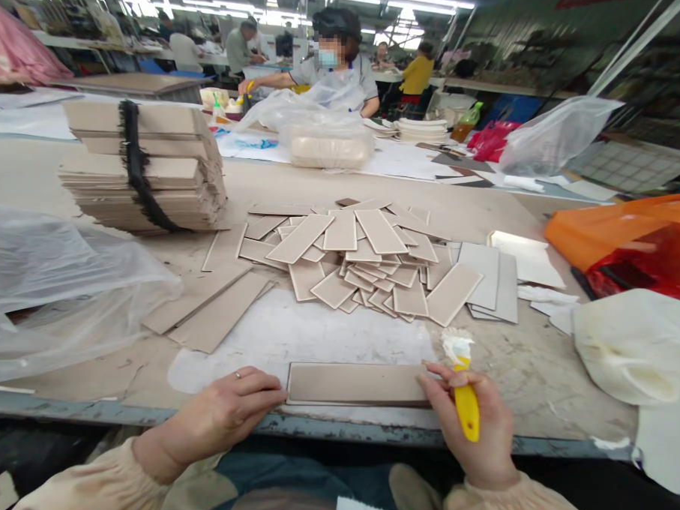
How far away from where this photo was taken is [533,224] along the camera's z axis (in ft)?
2.50

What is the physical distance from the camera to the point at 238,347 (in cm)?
32.1

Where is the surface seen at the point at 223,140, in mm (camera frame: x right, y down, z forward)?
(-462, -592, 903)

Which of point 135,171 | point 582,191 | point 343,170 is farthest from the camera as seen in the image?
point 582,191

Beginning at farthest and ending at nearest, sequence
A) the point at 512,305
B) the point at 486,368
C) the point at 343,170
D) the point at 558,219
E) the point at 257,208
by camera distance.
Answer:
the point at 343,170 → the point at 558,219 → the point at 257,208 → the point at 512,305 → the point at 486,368

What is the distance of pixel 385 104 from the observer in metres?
4.04

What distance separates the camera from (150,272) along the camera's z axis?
29.6cm

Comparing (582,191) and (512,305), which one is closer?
(512,305)

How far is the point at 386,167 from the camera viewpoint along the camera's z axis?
95.1 cm

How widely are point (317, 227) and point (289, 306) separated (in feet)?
0.71

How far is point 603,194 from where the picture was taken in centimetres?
105.1

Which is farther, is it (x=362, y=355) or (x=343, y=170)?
(x=343, y=170)

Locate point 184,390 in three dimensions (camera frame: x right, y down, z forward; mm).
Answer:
(-198, 229, 269)

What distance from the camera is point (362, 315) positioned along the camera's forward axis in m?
0.40

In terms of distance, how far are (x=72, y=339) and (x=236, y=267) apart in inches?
9.94

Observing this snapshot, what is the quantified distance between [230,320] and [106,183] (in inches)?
12.97

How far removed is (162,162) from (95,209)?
0.15 m

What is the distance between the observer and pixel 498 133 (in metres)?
1.07

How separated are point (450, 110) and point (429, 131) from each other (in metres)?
1.00

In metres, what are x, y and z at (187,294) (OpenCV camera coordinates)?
(-0.257, 0.088, 0.366)

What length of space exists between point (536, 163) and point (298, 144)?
3.150 ft

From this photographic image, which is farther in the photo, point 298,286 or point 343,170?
point 343,170

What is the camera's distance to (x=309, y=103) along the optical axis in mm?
985
